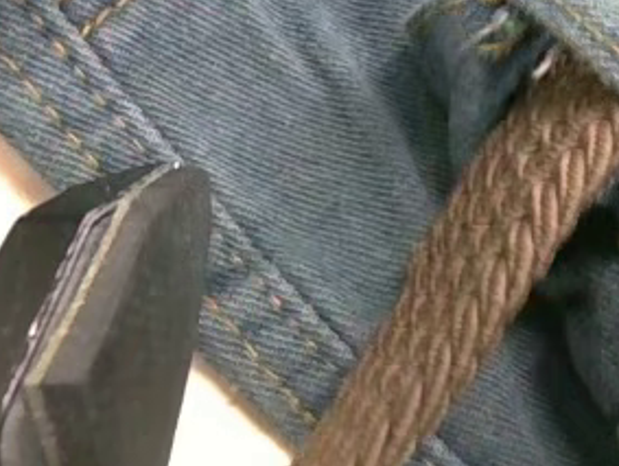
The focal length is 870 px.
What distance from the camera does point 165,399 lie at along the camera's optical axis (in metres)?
0.08

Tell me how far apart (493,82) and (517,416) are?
42 millimetres

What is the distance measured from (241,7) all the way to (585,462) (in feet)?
0.25

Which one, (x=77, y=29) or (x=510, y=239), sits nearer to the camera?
(x=510, y=239)

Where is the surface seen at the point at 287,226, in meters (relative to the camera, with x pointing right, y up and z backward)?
(-0.003, 0.001, -0.111)

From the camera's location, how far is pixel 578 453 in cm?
10.7

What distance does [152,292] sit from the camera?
78 mm

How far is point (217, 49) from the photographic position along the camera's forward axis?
11.7cm

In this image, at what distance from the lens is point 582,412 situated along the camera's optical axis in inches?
4.25

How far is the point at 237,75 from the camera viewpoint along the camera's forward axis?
11.7 centimetres

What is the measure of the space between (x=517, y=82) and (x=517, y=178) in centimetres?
1.5

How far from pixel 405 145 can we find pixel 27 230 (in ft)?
0.18

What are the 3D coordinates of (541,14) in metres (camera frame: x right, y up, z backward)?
(0.025, 0.024, -0.091)

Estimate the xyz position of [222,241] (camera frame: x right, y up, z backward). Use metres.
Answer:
(-0.011, -0.001, -0.111)

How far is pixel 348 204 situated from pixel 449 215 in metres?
0.01

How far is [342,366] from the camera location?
108mm

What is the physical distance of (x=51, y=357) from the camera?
0.06 m

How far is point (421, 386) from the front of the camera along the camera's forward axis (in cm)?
10.1

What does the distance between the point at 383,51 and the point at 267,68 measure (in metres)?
0.02

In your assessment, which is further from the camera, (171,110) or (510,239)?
(171,110)
